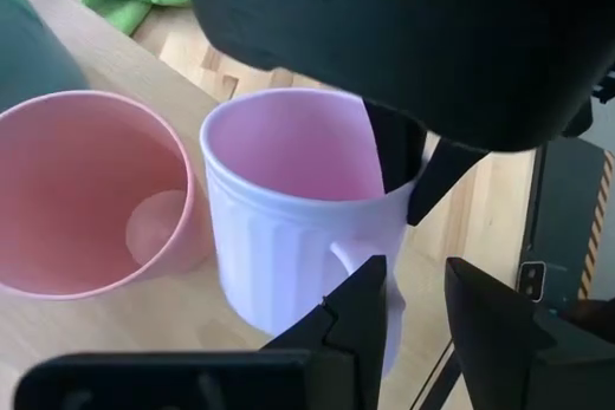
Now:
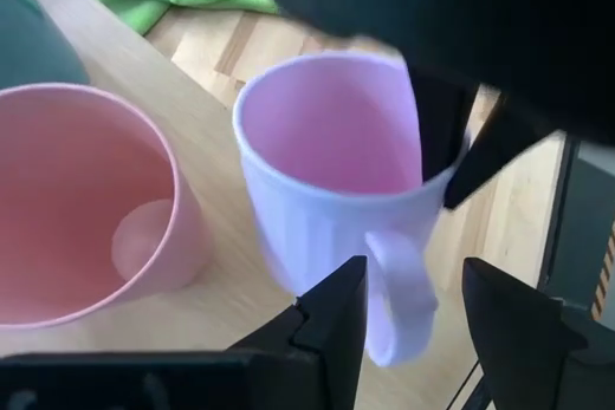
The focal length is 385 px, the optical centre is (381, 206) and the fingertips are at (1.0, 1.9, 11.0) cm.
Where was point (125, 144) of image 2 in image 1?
[135, 139]
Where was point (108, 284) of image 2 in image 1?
[123, 265]
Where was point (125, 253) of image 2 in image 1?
[138, 239]
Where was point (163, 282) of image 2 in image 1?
[173, 268]
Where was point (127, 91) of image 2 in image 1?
[122, 88]
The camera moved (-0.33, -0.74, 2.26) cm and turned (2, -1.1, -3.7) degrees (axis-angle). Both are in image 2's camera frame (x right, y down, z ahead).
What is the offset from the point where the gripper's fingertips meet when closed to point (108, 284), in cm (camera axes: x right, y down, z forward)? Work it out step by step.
Match in image 1: (123, 265)
Lens distortion: small
Corrected for the turn = (123, 265) rotated by (-2, 1.1, 3.7) degrees = (129, 262)
Shift in y = 262 - 284 = -22 px
Pixels from centre = 262 - 206 = 56 px
Depth = (focal length · move down - pixels from centre · move ahead) / shift = (385 · (-0.74) - 56 · 2.26) / (-22) = (-284.9 - 126.56) / (-22) = -411.46 / (-22) = 18.7 cm
Right of the camera ≈ -13.5 cm
Down from the camera ≈ 3.8 cm
From the fingertips = (right, down, depth) - fingertips = (-13.5, 3.8, 18.7) - (1.0, 1.9, 11.0) = (-14.5, 1.9, 7.7) cm
Would the fingertips close on that exact spot? no
